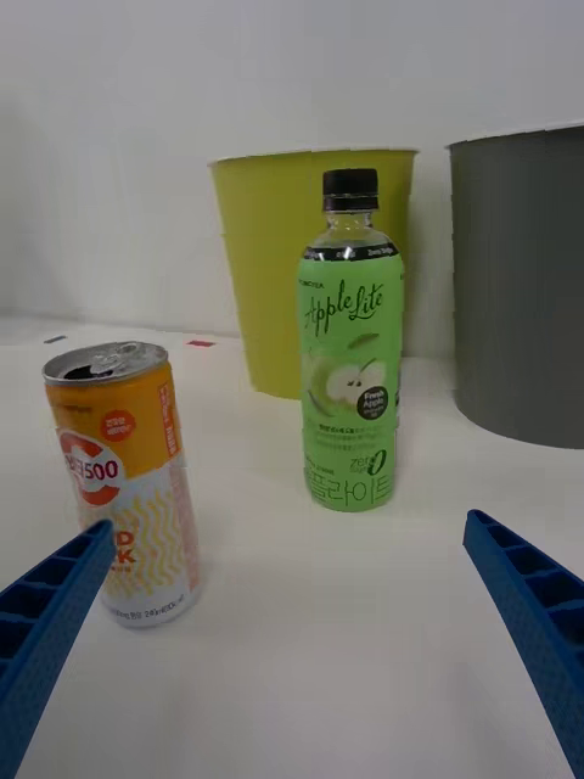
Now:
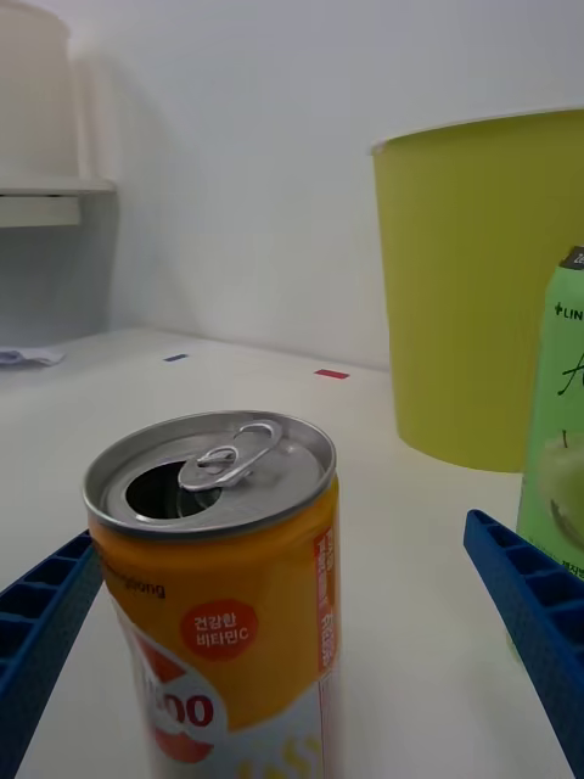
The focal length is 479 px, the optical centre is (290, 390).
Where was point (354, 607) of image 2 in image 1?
[212, 488]
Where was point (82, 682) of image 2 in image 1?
[21, 552]
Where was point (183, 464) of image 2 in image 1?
[92, 363]
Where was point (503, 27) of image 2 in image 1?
[306, 69]
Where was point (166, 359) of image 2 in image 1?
[46, 341]
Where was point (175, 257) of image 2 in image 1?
[45, 244]
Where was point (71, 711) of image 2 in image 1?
[17, 567]
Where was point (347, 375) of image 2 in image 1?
[212, 343]
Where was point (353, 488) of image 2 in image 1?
[214, 422]
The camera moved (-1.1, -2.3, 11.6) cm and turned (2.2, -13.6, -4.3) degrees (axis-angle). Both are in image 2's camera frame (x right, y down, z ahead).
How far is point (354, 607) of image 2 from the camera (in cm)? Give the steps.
Same point in image 1: (212, 488)
Lens distortion: small
Without the rotation = (212, 488) rotated by (-2.2, 13.6, 4.3) degrees = (318, 504)
Disparity in y = 504 - 607 = -103 px
Pixels from centre = 504 - 390 = 114 px
Depth = (focal length * move down - pixels from centre * move ahead) / disparity = (479 * (-2.3) - 114 * 11.6) / (-103) = (-1101.7 - 1322.4) / (-103) = -2424.1 / (-103) = 23.5 cm
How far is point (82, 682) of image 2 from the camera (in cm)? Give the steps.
Same point in image 1: (21, 552)
Lens distortion: small
Without the rotation = (21, 552) rotated by (-2.2, 13.6, 4.3) degrees = (142, 541)
Disparity in y = 541 - 682 = -141 px
Pixels from centre = 541 - 390 = 151 px
Depth = (focal length * move down - pixels from centre * move ahead) / disparity = (479 * (-2.3) - 151 * 11.6) / (-141) = (-1101.7 - 1751.6) / (-141) = -2853.3 / (-141) = 20.2 cm
